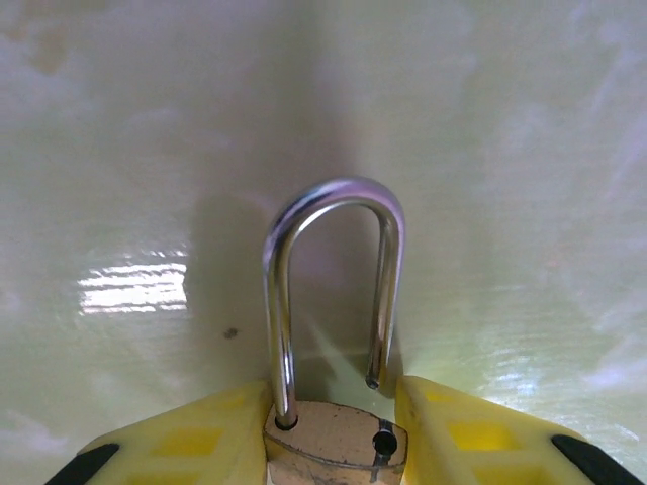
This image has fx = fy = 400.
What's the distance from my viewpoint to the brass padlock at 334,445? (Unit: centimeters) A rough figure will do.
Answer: Maybe 8 centimeters.
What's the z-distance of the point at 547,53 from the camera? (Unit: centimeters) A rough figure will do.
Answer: The camera is 6 centimeters from the point at 547,53.
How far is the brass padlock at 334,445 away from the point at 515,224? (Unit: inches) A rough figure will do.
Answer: Approximately 2 inches.
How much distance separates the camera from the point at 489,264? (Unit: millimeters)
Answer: Depth: 77 millimeters.
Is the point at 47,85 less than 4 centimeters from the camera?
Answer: No
